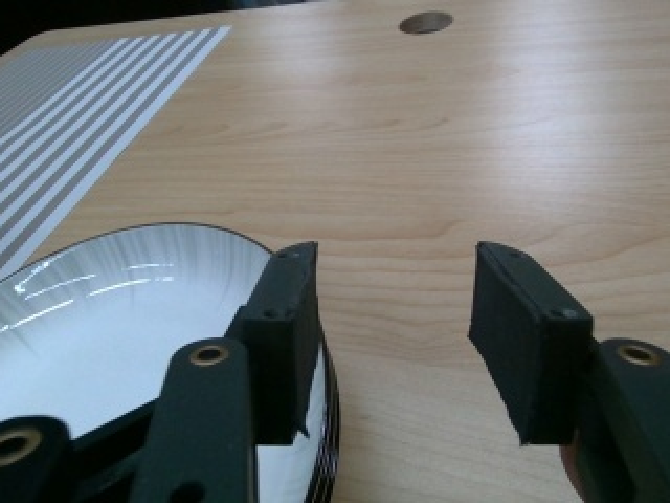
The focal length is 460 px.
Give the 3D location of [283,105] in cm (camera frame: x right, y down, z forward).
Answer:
(-4.0, -11.4, 36.0)

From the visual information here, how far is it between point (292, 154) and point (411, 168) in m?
0.085

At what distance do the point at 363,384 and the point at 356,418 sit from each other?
0.014m

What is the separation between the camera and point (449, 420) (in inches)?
6.68

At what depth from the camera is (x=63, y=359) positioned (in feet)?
0.663

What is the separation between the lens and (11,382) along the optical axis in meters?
0.197

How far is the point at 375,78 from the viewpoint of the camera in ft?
1.177

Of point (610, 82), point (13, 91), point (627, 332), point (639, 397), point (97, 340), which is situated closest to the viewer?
point (639, 397)

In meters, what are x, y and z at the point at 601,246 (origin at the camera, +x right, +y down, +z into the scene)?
(0.125, -0.002, 0.206)

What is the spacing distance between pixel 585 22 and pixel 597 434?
38.7 centimetres

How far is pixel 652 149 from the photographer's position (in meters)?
0.240

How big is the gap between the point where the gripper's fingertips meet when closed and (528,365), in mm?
43

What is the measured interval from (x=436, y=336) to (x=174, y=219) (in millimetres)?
182

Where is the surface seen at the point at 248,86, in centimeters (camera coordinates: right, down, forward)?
(-7.4, -14.2, 39.6)

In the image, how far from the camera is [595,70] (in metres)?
0.303

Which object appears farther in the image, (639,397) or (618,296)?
(618,296)

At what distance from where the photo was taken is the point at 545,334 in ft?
0.230

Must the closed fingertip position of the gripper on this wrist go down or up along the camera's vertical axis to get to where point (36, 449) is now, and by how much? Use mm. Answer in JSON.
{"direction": "down", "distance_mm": 17}

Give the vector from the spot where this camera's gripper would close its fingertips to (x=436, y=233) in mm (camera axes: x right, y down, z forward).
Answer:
(38, -16, 122)

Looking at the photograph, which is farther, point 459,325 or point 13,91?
point 13,91

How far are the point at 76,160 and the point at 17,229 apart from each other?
0.077 metres

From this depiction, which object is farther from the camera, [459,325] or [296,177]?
[296,177]

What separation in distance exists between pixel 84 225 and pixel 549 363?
30.9 cm

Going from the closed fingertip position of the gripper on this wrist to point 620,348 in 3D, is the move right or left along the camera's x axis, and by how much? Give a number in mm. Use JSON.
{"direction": "right", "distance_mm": 29}

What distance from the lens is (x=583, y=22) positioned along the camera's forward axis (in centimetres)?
35.0

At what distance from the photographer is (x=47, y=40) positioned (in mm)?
603

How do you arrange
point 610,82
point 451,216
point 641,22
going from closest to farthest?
point 451,216
point 610,82
point 641,22
